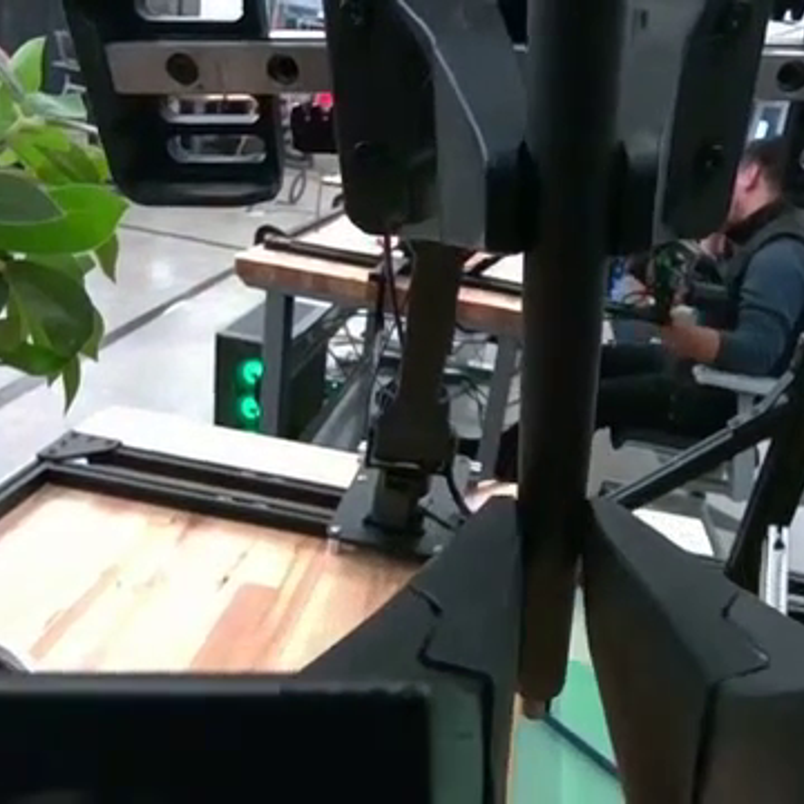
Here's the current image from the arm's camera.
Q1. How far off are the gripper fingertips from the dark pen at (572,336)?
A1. about 34 mm

